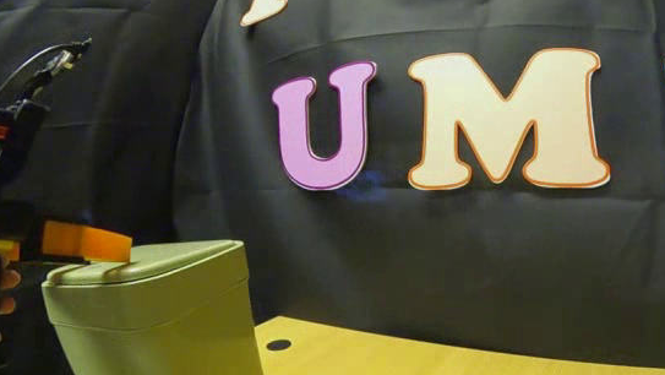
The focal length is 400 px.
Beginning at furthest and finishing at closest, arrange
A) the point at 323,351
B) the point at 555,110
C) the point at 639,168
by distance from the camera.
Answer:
1. the point at 323,351
2. the point at 555,110
3. the point at 639,168

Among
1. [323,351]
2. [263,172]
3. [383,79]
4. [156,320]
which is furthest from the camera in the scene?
[263,172]

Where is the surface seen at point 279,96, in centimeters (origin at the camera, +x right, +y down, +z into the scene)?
(-13.2, -24.8, 93.2)

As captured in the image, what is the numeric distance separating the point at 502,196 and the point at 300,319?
1.834 feet

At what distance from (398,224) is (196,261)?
0.468 meters

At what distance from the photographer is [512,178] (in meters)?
0.622

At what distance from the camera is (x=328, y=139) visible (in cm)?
85.0

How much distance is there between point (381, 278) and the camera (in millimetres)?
768

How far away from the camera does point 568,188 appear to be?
1.854 feet

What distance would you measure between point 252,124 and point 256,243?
1.071ft

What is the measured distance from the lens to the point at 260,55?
39.41 inches

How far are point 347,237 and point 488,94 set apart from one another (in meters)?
0.411

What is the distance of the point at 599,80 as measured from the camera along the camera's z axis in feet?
1.809

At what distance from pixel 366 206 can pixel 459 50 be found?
384 mm

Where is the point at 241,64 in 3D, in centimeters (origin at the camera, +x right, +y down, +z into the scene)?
(-25.7, -38.6, 102.5)

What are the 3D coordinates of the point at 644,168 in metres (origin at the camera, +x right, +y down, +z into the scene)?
(0.461, -0.073, 0.494)

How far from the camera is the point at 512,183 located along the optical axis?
0.622 metres

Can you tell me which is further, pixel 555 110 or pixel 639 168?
pixel 555 110

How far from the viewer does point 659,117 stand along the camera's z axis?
48.8cm

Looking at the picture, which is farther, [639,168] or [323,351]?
[323,351]

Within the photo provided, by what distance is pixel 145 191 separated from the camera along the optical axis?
1.072 metres

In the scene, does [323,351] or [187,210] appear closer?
[323,351]

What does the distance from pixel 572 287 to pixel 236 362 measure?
1.709 ft
